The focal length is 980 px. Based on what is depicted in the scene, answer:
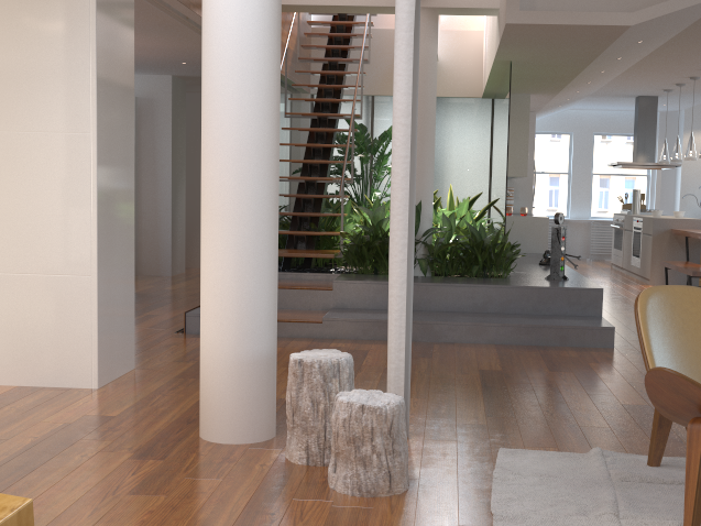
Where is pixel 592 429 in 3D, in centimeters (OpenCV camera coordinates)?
(112, 77, 443)

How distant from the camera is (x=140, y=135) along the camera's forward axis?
11628 millimetres

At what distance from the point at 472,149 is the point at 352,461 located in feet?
30.6

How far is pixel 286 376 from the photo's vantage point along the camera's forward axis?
5.59m

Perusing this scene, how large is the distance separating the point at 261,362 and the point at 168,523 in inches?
42.9

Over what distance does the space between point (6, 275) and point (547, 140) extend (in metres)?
12.8

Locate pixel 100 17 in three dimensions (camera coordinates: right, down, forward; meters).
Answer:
(-1.27, -1.26, 5.10)

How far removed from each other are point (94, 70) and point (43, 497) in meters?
2.46

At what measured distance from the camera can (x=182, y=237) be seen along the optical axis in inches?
478

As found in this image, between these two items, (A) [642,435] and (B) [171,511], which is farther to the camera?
(A) [642,435]

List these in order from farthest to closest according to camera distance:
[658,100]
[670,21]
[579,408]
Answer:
[658,100]
[670,21]
[579,408]

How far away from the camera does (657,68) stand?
10.9 m

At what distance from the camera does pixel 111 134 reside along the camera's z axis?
5.30 m

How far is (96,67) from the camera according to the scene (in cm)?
506

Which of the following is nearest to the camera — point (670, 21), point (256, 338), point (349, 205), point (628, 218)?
point (256, 338)

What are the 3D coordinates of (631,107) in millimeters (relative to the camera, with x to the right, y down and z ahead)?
(4542, -2520, 15644)

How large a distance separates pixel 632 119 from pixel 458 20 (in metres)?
5.42

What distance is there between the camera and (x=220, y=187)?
13.2 feet

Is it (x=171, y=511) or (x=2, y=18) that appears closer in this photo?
(x=171, y=511)

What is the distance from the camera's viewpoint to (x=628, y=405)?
497 centimetres

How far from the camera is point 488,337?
22.7ft

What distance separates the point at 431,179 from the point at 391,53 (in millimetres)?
4525

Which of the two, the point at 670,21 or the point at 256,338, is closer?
the point at 256,338
